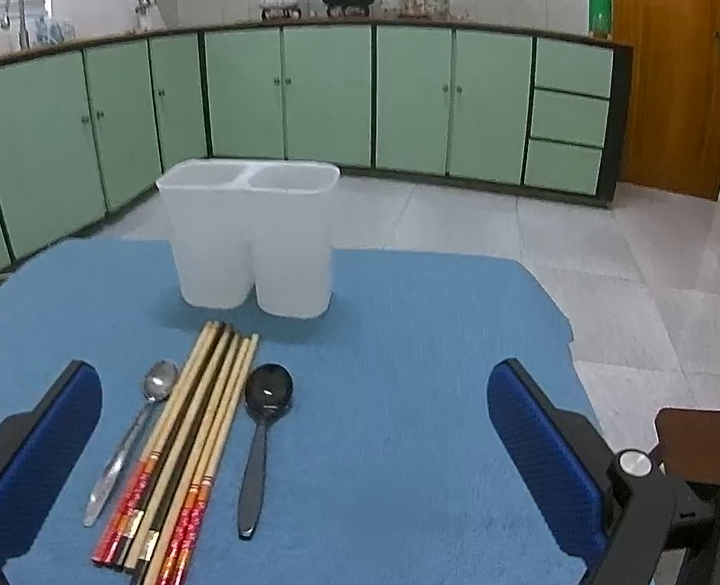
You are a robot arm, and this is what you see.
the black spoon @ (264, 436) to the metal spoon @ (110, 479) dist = 104 mm
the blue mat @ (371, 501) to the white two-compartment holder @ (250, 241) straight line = 229 mm
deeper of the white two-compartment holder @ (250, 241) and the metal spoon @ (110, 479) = the white two-compartment holder
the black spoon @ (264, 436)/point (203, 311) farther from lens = point (203, 311)
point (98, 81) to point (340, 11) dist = 1255 mm
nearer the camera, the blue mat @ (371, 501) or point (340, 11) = the blue mat @ (371, 501)
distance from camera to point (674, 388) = 1005 mm
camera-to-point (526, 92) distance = 1819 mm
